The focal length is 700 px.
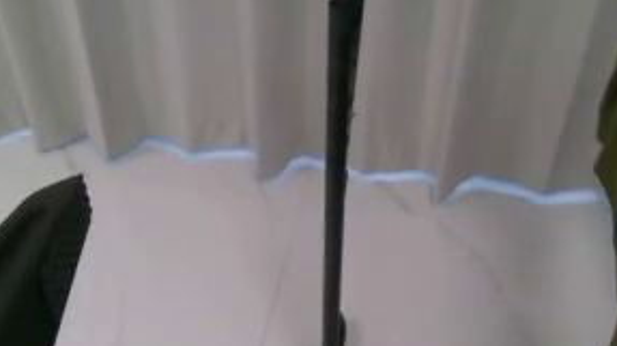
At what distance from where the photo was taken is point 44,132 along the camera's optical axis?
173.0 centimetres

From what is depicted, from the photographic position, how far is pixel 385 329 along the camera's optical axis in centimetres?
135.9

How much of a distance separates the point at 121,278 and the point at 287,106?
21.24 inches

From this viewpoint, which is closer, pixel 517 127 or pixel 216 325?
pixel 216 325

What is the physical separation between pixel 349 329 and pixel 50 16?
3.115 ft

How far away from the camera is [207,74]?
5.333 ft

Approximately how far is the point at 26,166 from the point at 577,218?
52.79 inches

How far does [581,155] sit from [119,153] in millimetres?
1110

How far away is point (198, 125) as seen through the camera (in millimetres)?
1723

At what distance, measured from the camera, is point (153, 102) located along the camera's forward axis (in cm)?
173.7

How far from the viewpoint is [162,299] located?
4.625 feet

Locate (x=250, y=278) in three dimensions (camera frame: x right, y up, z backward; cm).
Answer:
(-12.2, -22.6, -146.3)

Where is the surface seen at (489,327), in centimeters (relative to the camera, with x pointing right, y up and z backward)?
(35.8, -30.9, -137.0)

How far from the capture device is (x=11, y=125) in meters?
1.785

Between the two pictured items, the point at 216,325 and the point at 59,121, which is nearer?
the point at 216,325

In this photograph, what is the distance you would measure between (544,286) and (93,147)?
114.1 cm

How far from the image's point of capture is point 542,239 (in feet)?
5.163

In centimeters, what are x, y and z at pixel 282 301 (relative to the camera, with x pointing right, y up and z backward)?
(-5.2, -26.6, -141.0)

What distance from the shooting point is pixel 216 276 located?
1.462 meters

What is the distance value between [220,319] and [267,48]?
58.0 centimetres
